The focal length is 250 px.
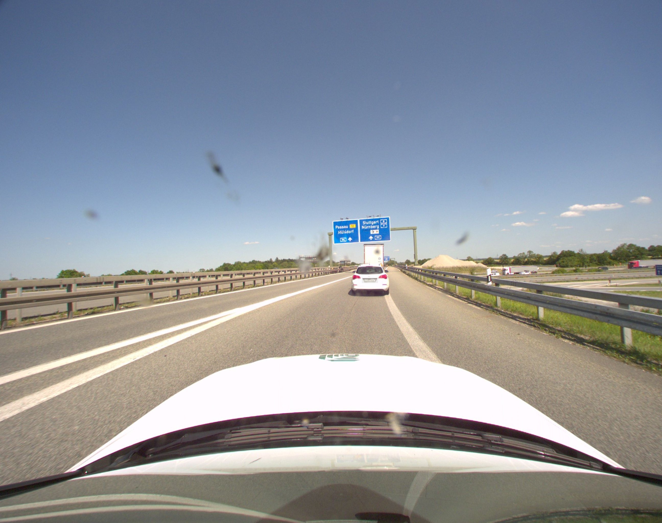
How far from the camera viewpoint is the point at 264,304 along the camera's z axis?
9.14 m

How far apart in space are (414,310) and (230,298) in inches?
312

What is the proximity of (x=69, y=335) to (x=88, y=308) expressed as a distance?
5.99m

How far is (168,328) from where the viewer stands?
19.3ft

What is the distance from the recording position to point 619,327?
4.51 m

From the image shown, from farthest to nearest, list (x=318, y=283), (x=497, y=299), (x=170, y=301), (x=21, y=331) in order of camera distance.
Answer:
(x=318, y=283), (x=170, y=301), (x=497, y=299), (x=21, y=331)

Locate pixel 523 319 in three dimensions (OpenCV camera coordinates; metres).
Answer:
(5.14, 1.59, 6.77)

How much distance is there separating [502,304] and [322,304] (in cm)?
625

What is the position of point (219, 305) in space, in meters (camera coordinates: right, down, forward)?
(-4.29, 1.64, 9.12)

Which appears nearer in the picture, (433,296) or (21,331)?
(21,331)

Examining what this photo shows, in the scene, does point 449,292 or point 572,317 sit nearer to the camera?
point 572,317

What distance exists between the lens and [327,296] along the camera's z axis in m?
11.2

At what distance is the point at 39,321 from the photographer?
772cm

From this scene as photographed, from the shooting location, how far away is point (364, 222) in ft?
141

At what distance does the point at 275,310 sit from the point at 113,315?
4.87m

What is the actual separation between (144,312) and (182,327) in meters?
3.22

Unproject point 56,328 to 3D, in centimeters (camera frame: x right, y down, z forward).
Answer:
(-673, 163, 598)

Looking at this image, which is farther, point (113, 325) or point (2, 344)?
point (113, 325)

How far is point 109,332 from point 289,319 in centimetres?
398

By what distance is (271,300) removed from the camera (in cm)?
1024

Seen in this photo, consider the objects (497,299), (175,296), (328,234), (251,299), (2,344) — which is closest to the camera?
(2,344)

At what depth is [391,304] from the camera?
911 cm

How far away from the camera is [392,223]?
4204 centimetres
